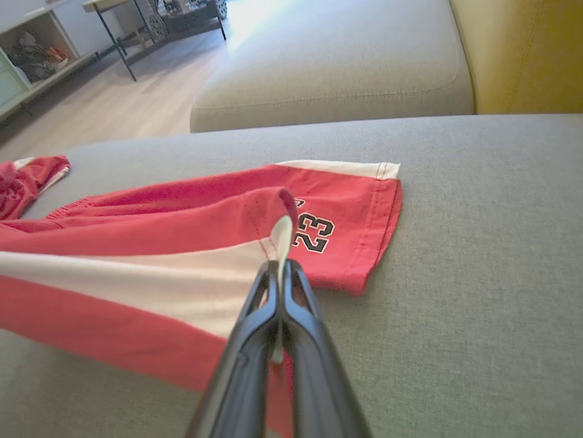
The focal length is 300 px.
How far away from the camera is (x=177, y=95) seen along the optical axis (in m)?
1.684

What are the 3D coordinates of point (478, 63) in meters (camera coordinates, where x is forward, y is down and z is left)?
(0.542, -0.266, -0.321)

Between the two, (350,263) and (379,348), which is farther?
(350,263)

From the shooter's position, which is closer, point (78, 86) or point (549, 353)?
point (549, 353)

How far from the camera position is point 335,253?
23.8 centimetres

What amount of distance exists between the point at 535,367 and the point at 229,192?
10.16 inches

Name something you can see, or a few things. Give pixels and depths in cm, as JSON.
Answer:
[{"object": "number", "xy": [312, 231], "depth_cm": 25.4}]

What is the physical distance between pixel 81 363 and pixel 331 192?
257mm

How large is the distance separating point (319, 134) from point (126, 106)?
1749mm

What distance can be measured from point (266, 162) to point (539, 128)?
0.298 metres

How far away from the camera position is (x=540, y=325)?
7.25 inches

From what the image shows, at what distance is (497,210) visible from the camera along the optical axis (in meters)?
0.251

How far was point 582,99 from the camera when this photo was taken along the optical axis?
0.425m

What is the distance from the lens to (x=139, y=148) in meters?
0.479

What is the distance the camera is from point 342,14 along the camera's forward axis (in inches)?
30.98

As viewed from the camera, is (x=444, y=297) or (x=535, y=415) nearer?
(x=535, y=415)

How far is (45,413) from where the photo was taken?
0.208 metres

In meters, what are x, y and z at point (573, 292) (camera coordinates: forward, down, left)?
(0.194, 0.047, -0.184)
